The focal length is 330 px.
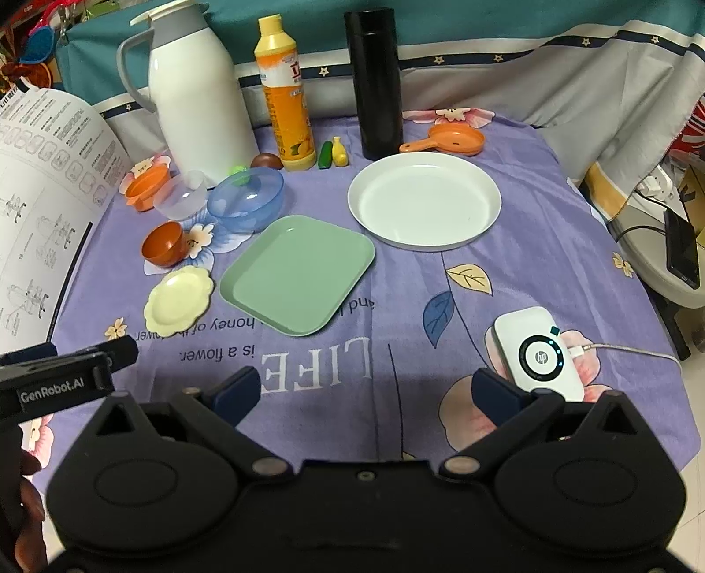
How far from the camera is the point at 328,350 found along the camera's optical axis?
29.0cm

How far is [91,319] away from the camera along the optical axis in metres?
0.336

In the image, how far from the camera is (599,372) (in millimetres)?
243

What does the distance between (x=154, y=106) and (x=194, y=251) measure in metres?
0.238

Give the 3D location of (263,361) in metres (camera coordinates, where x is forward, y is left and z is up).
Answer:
(0.288, 0.093, -0.065)

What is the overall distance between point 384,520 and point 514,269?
0.325m

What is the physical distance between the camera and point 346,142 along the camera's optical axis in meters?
0.514

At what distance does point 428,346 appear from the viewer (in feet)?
0.926

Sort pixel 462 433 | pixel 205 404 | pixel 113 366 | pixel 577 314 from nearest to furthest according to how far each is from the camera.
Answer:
1. pixel 205 404
2. pixel 113 366
3. pixel 462 433
4. pixel 577 314

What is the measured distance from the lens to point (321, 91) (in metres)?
0.474

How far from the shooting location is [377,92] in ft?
1.262

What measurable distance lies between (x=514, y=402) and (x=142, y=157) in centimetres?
81.6

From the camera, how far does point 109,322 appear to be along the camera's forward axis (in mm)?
331

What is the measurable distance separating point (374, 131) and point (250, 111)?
0.254 metres

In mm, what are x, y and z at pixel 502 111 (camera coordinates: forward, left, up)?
(500, -255, 332)

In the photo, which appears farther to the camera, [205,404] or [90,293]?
[90,293]

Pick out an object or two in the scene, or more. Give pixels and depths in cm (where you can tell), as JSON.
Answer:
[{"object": "blue clear bowl", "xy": [246, 199]}, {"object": "pale yellow scalloped plate", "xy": [179, 300], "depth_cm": 33.7}, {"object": "colourless clear bowl", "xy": [182, 196]}, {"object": "orange bowl", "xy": [146, 185]}, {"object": "green square plate", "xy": [298, 273], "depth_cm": 34.6}, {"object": "white round plate", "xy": [424, 205], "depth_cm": 39.3}]

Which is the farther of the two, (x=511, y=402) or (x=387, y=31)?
(x=387, y=31)
